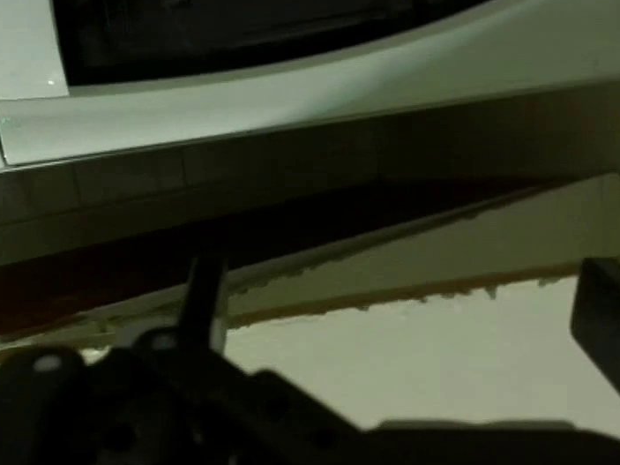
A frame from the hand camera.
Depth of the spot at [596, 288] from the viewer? 15.4 cm
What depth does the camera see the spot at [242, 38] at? 30.2 cm
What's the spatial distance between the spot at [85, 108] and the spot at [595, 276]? 21.5 cm
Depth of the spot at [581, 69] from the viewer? 35.2 cm
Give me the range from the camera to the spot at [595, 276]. 15.4 cm
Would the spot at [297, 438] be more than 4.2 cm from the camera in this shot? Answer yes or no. yes
